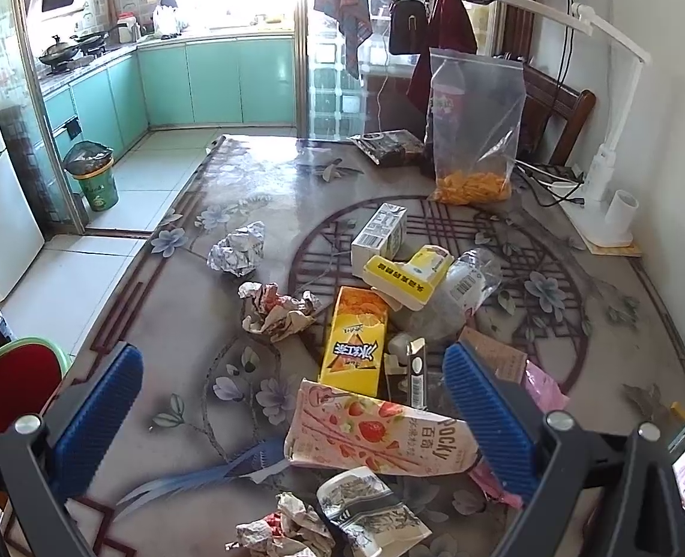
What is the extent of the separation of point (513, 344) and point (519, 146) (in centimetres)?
79.3

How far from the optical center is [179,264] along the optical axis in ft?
1.597

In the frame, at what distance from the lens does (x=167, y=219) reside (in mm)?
558

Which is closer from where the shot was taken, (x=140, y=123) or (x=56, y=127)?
(x=56, y=127)

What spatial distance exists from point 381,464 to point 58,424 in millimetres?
281

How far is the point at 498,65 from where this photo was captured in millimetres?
537

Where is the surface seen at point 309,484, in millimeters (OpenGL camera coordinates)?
(-24, -189, -299)

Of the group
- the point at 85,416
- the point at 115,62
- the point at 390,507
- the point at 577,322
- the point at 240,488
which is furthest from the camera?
the point at 115,62

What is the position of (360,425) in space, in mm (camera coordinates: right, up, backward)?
(18, -125, -297)

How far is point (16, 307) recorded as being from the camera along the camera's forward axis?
48.33 inches

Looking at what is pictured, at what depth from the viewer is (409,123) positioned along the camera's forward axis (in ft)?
3.903

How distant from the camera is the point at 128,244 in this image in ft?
5.264

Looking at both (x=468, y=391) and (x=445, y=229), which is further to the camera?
(x=445, y=229)

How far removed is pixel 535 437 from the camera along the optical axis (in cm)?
7.1

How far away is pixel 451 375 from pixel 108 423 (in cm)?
10.3

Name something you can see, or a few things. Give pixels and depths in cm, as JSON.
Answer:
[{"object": "pink Pocky box", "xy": [375, 437], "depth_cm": 29.2}, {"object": "foil ball", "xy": [238, 249], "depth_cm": 45.4}, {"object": "white desk lamp", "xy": [601, 175], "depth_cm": 60.5}, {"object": "snack wrapper", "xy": [372, 515], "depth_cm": 25.9}, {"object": "yellow drink carton", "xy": [354, 341], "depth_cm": 37.4}, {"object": "patterned table", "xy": [189, 392], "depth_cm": 35.3}]

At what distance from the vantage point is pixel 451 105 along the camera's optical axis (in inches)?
21.98

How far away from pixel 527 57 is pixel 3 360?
61.24 inches
